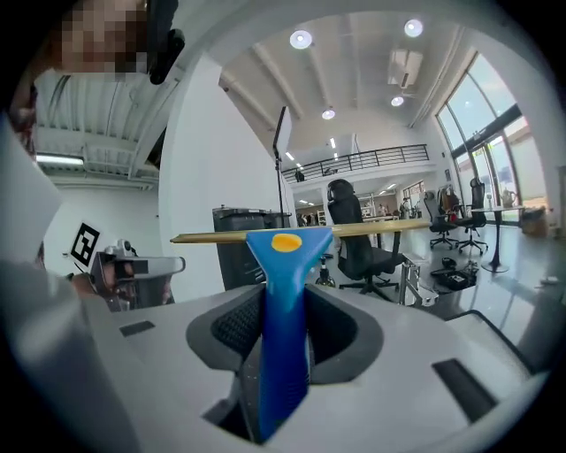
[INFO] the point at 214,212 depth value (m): 1.02
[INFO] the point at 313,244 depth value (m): 0.12
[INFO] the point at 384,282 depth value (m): 1.10
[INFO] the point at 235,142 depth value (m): 2.08
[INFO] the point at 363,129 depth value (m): 4.94
